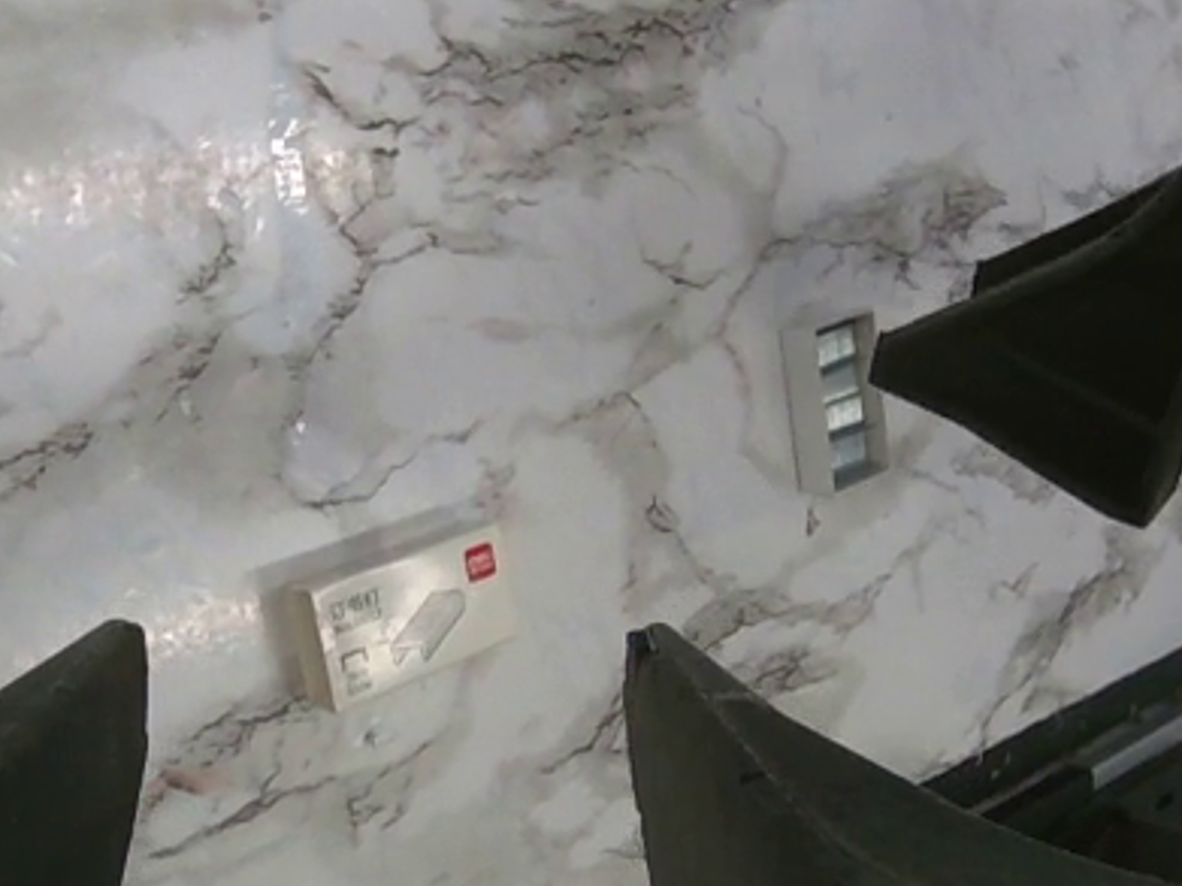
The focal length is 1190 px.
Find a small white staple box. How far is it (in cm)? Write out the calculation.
Pixel: (412, 612)
Endpoints: (299, 655), (502, 584)
Apparent size = sqrt((502 - 299)^2 + (655 - 584)^2) = 215 px
True size ≈ 5.4 cm
Depth = focal length * true size / apparent size = 1190 * 5.4 / 215 = 29.9 cm
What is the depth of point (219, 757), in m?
0.272
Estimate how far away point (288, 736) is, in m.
0.282
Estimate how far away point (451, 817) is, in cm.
31.2
